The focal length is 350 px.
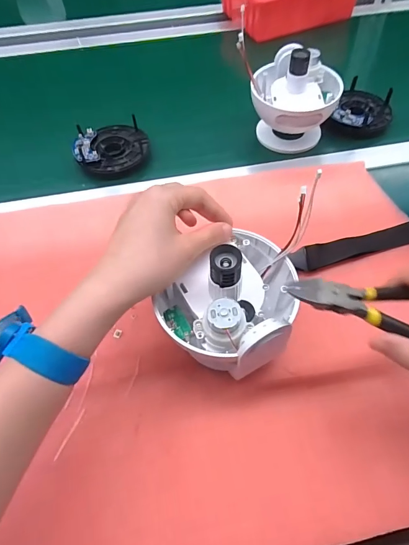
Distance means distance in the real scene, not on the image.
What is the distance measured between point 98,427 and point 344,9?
849 mm

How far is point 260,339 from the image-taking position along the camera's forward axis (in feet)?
0.788

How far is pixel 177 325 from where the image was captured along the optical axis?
11.30 inches

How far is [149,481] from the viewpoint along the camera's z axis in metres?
0.282

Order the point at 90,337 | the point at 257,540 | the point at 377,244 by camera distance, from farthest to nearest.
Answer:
1. the point at 377,244
2. the point at 257,540
3. the point at 90,337

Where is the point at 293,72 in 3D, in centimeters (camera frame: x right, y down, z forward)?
(11.2, -25.2, 43.8)

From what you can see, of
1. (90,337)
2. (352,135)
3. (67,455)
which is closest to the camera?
(90,337)

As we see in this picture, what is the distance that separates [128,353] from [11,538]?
0.511 feet

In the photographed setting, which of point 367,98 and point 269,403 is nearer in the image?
point 269,403

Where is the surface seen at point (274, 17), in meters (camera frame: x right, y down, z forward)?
(0.128, -0.468, 0.638)

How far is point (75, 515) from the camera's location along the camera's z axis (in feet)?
0.899

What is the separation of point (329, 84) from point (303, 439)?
44.1 cm

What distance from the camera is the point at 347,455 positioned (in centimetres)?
28.0

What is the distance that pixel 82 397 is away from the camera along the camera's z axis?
31.4cm

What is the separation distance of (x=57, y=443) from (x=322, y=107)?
1.524 ft

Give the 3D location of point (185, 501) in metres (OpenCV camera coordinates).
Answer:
(-0.014, 0.179, 0.274)

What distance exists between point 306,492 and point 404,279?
180 millimetres

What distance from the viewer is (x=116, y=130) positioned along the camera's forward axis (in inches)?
20.07

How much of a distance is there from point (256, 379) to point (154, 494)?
4.78 inches

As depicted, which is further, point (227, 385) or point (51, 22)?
point (51, 22)

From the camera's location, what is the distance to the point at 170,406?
0.999ft

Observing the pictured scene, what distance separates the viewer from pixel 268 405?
304 mm

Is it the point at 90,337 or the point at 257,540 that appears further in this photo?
the point at 257,540
